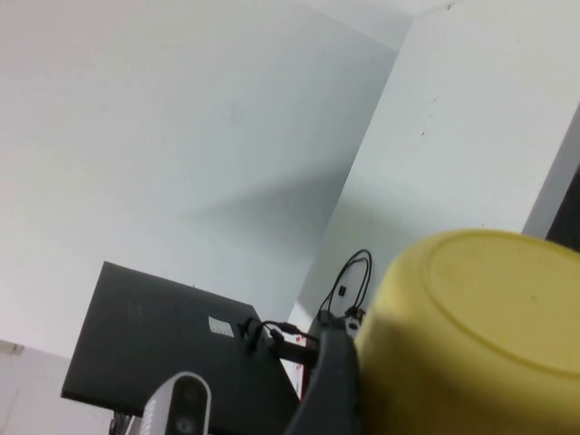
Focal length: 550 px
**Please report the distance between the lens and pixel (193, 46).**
About 105 cm

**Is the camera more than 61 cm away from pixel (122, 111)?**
Yes

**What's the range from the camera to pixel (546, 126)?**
About 63 cm

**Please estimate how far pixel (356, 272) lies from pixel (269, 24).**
About 51 cm

